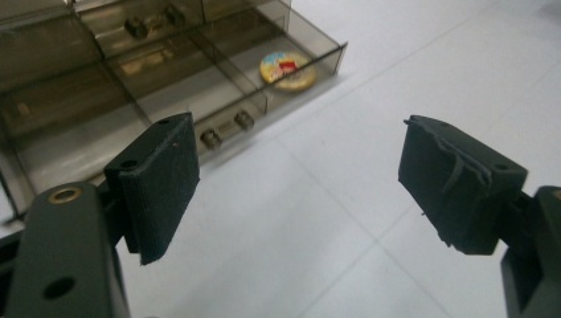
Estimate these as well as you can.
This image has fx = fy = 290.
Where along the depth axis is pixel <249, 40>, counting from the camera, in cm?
About 24.2 centimeters.
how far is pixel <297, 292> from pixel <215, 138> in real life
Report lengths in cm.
About 9.9 centimeters.
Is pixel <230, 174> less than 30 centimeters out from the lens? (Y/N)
Y.
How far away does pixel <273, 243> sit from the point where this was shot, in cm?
About 16.0 centimeters.
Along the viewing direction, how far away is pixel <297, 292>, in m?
About 0.147 meters.
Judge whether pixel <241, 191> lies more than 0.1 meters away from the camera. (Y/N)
Y.
